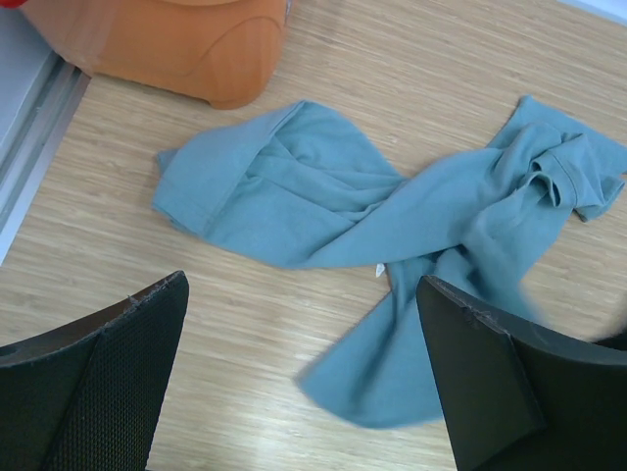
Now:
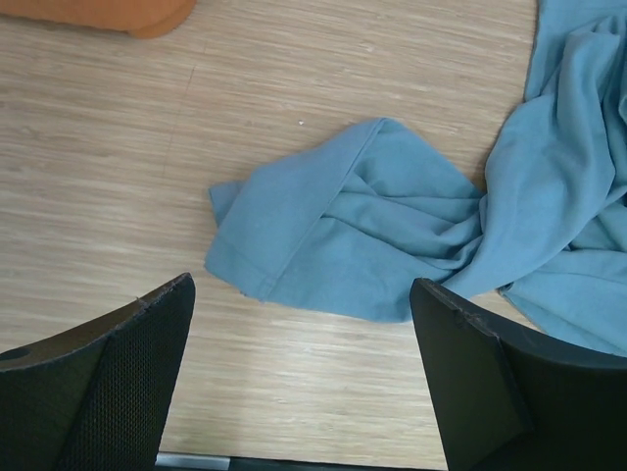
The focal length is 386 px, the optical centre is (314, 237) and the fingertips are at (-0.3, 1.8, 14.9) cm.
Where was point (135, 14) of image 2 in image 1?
[213, 90]
